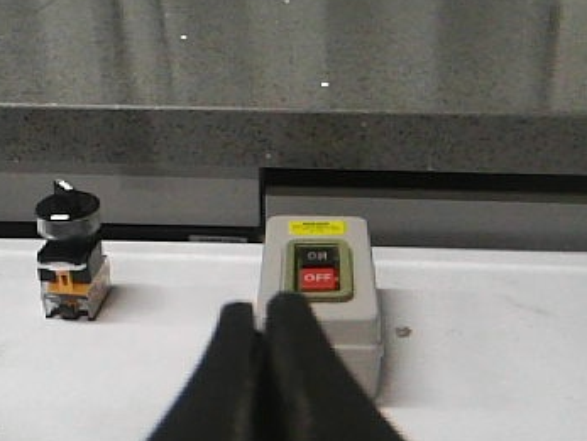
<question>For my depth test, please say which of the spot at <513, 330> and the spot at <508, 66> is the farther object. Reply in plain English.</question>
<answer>The farther one is the spot at <508, 66>.</answer>
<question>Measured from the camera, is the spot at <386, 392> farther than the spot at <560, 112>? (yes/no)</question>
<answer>No</answer>
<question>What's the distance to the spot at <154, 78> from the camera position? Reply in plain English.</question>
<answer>That's 0.553 metres.</answer>
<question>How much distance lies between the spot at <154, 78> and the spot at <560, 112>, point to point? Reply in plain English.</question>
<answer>Just about 0.259 metres.</answer>
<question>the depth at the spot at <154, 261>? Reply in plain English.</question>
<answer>The depth is 0.529 metres.</answer>
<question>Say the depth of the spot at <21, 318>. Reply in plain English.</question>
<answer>It's roughly 0.470 metres from the lens.</answer>
